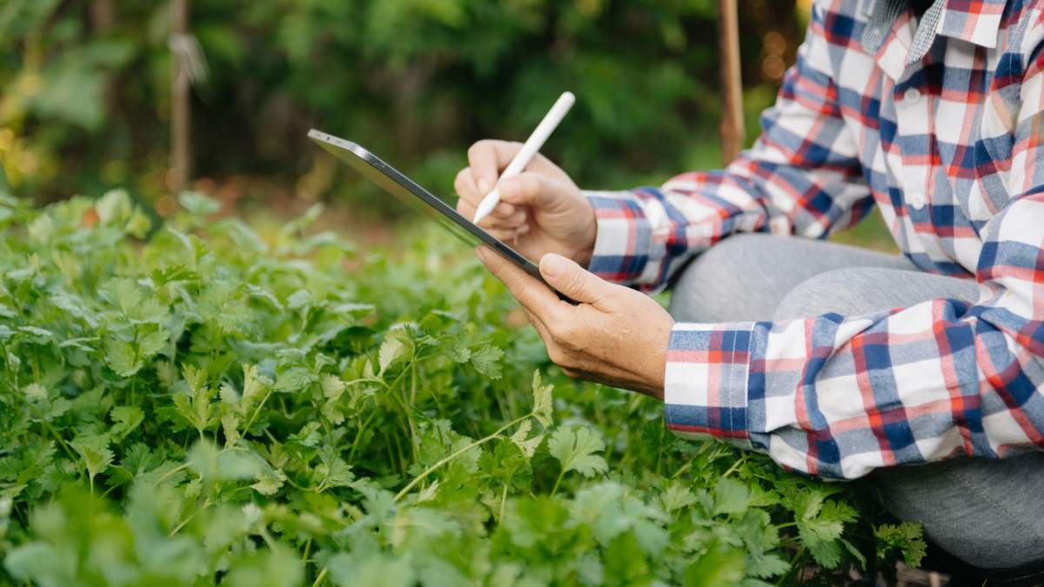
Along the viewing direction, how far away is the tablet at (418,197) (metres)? 1.053 m
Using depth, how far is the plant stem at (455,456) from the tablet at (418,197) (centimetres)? 18.9 cm
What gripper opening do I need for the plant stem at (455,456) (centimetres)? 0.3 cm
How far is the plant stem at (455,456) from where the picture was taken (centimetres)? 103.2 cm
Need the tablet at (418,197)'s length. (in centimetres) 22.8 cm
